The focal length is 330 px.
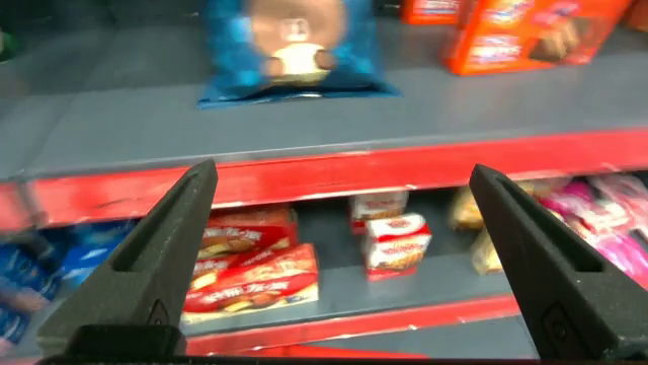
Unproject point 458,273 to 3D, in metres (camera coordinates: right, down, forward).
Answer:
(0.274, 0.188, 0.681)

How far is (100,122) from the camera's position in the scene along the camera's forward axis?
329mm

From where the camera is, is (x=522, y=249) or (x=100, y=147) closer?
(x=522, y=249)

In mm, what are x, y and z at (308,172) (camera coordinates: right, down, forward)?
(-15, -8, 327)

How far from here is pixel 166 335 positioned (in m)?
0.061

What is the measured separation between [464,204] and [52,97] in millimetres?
694

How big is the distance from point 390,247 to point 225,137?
383 millimetres

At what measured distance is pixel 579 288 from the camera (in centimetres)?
7.3

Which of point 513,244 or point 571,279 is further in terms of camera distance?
point 513,244

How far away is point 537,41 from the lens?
0.387m

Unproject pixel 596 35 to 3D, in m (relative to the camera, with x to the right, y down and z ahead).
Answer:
(0.324, -0.172, 0.397)

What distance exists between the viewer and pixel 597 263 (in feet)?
0.263

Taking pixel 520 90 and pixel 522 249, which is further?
pixel 520 90

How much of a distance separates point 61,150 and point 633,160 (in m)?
0.573

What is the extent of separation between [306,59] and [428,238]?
0.412m

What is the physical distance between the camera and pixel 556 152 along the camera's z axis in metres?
0.343

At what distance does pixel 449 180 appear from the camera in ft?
1.152

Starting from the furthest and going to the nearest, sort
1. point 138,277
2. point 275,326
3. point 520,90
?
point 275,326 > point 520,90 > point 138,277

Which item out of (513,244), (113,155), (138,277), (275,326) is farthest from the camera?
(275,326)

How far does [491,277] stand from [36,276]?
0.866 m

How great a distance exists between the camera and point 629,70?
1.362 feet

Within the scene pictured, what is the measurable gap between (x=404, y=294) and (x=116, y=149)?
1.801 feet

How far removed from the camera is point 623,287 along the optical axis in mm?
73
